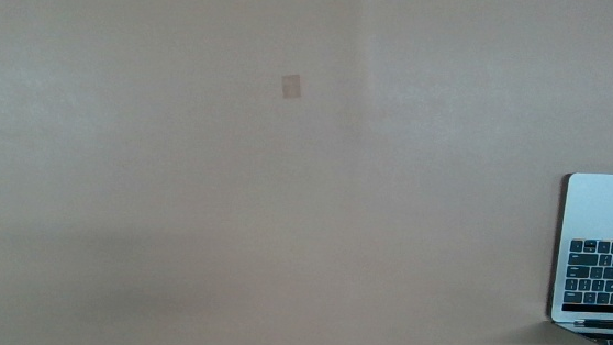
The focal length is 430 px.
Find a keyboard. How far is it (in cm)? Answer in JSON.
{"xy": [594, 284], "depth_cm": 58.8}
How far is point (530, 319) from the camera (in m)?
0.600
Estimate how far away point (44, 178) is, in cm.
57.8
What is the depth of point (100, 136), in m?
0.570
